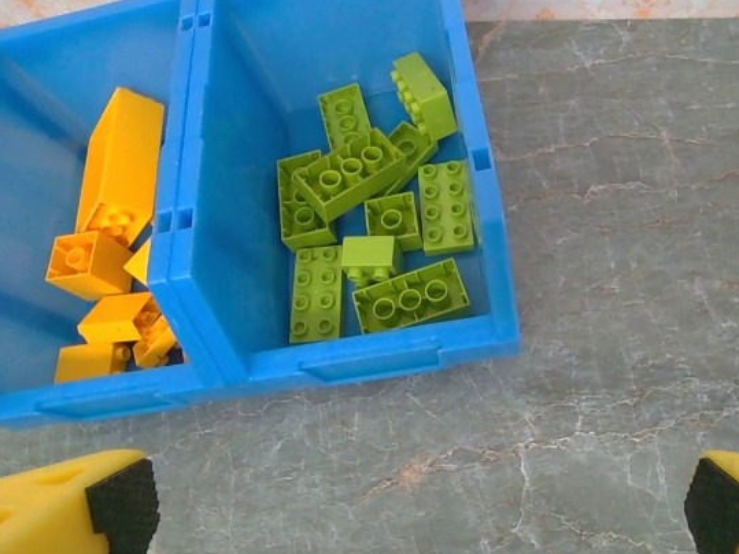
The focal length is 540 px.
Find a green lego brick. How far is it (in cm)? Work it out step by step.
Pixel: (431, 292)
Opposite edges: (359, 319), (462, 284)
Span in pixels = sqrt((462 - 359)^2 + (319 - 284)^2) = 109 px
True span ≈ 6.4 cm
Distance = focal length * true span / span in pixels = 540 * 6.4 / 109 = 31.7 cm
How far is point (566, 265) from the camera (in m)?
0.330
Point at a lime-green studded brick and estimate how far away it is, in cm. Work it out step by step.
Pixel: (391, 215)
Opposite edges: (366, 228), (419, 219)
Span in pixels = sqrt((419 - 366)^2 + (228 - 219)^2) = 54 px
True span ≈ 3.4 cm
Distance = focal length * true span / span in pixels = 540 * 3.4 / 54 = 34.0 cm
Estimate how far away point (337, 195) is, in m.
0.323
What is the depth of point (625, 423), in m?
0.288
